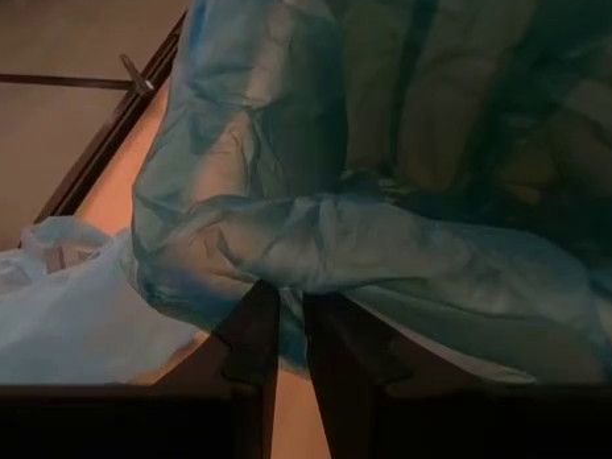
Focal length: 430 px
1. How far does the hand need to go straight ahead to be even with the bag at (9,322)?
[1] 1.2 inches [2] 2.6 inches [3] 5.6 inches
3
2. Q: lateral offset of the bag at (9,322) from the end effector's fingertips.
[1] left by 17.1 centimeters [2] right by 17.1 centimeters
1
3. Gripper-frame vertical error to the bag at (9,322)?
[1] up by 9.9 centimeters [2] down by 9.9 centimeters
2
